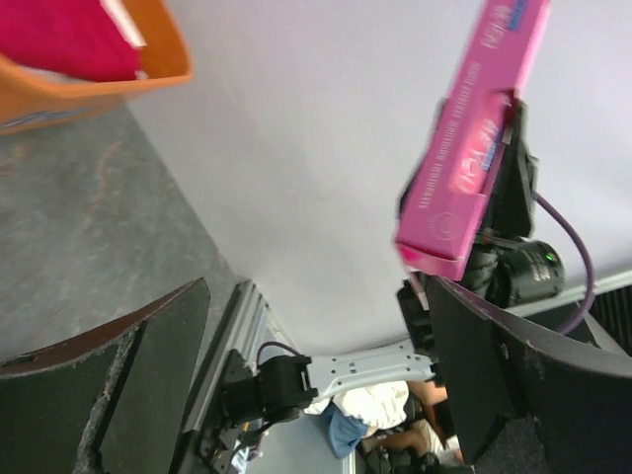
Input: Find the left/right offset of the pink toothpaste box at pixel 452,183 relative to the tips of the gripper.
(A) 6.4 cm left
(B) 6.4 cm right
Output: (B) 6.4 cm right
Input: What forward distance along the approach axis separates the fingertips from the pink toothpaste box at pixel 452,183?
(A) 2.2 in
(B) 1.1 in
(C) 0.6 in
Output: (A) 2.2 in
